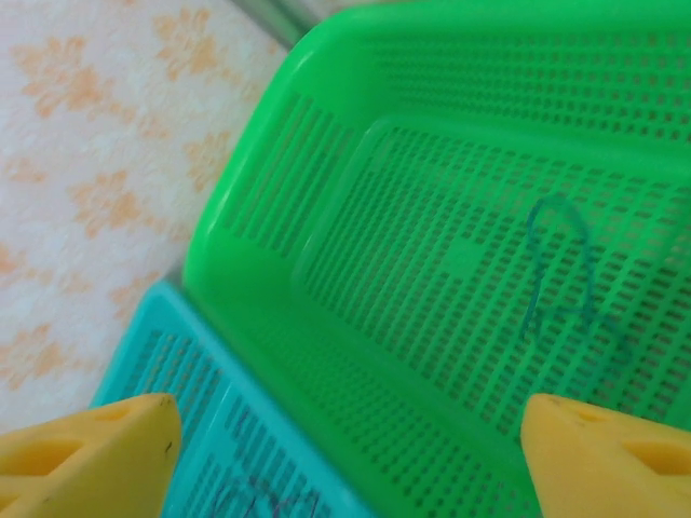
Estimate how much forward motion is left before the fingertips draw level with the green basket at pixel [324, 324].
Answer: ~0.223 metres
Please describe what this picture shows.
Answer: A robot's yellow gripper fingers are over a green plastic basket holding a thin, dark string-like item, with a blue basket beside it and a pale surface with an orange floral pattern.
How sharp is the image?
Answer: Somewhat blurry and soft.
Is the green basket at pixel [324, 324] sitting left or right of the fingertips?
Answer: left
